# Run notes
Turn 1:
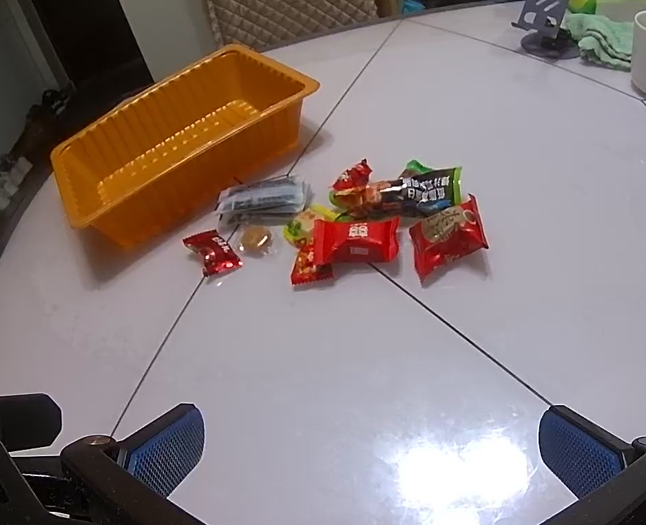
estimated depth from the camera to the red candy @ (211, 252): 43.7 cm
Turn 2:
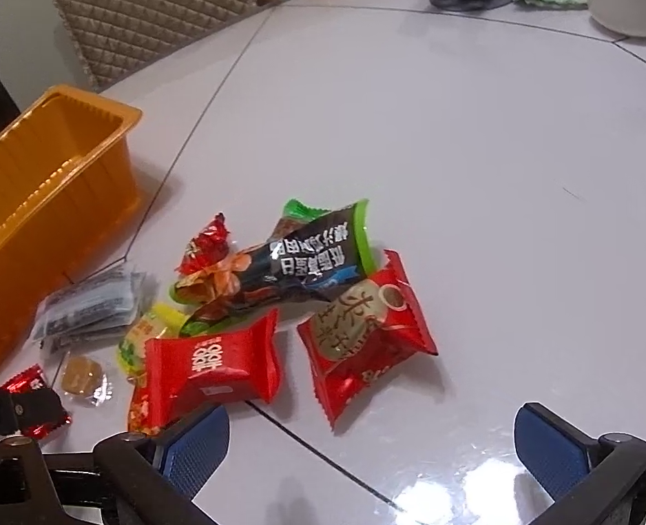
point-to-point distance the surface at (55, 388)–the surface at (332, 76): 31.2 cm
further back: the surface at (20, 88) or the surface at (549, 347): the surface at (20, 88)
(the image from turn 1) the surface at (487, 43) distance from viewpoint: 62.2 cm
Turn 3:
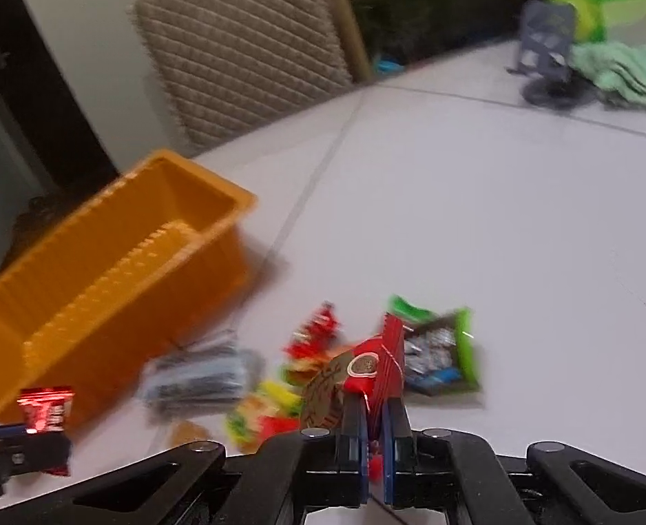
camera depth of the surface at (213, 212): 42.9 cm
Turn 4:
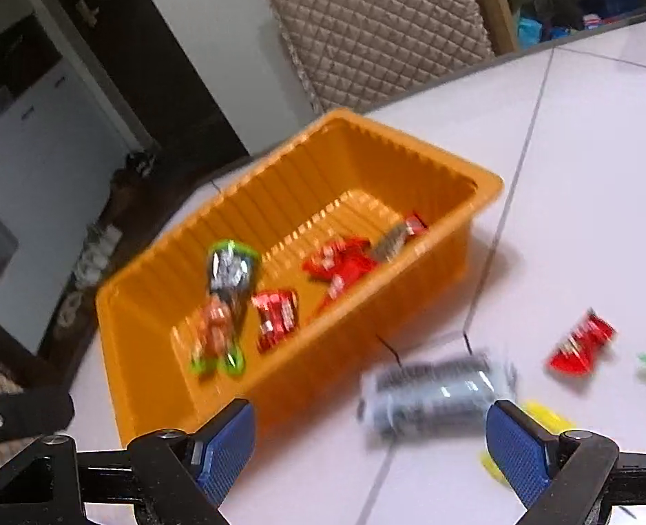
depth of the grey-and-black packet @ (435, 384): 26.5 cm
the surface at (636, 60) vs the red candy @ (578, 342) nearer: the red candy @ (578, 342)
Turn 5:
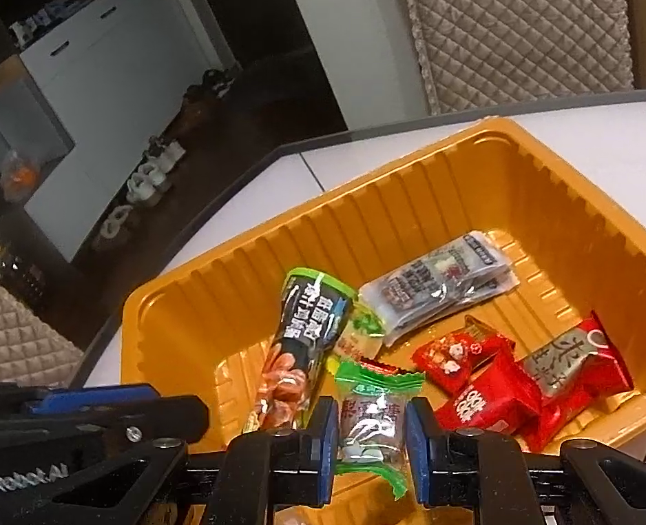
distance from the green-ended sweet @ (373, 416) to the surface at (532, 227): 20.5 cm
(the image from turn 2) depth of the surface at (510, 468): 17.6 cm
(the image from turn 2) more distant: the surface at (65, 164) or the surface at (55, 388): the surface at (65, 164)
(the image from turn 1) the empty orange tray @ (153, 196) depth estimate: 46.6 cm
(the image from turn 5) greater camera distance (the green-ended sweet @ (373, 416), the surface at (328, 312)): the surface at (328, 312)
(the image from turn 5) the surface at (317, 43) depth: 127.9 cm
